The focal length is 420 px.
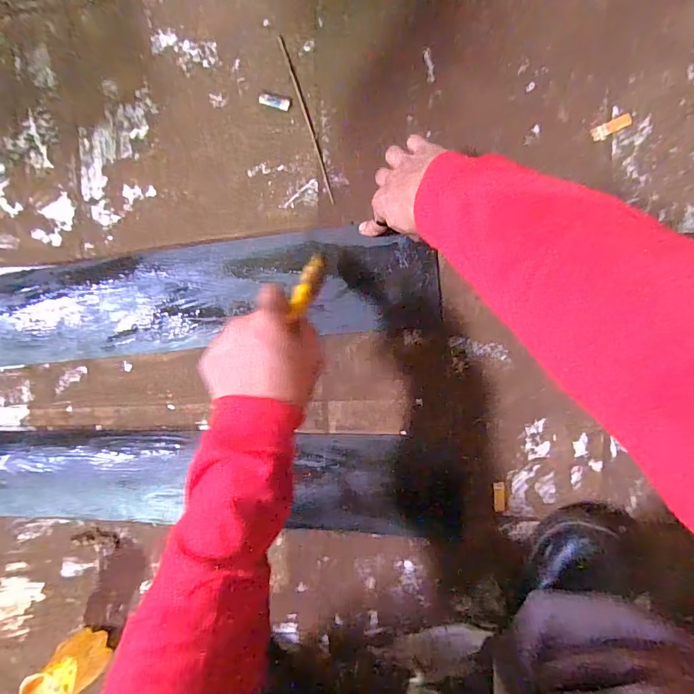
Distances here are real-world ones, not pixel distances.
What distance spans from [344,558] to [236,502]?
0.29 meters

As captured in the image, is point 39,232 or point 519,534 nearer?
point 519,534

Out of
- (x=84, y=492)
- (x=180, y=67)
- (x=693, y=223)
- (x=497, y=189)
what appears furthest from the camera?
(x=84, y=492)

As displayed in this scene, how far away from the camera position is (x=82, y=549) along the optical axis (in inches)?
21.75

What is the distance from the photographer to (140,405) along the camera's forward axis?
53.3 cm

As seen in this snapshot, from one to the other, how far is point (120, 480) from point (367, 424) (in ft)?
1.03

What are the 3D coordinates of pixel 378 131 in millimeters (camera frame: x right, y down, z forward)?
(34, -239, 470)

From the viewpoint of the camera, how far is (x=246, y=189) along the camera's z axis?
19.47 inches

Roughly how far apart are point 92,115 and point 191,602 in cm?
55.1

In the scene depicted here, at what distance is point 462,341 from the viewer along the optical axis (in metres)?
0.47

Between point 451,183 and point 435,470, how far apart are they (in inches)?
12.70

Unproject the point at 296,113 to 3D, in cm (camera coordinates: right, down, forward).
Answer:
(-5.7, -26.3, 47.6)

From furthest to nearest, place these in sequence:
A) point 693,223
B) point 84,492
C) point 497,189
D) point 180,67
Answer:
point 84,492
point 180,67
point 693,223
point 497,189

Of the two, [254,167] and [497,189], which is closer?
[497,189]

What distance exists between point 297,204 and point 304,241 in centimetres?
4.4

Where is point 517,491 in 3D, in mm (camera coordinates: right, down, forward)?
(189, 160, 470)

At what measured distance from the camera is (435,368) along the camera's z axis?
47.8 centimetres

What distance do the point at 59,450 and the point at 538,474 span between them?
583 millimetres

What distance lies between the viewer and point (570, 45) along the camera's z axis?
431 mm

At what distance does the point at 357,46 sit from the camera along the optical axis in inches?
18.30

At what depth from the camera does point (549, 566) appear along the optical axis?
0.43 metres

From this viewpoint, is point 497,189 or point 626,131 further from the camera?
point 626,131

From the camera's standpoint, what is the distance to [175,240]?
509 mm
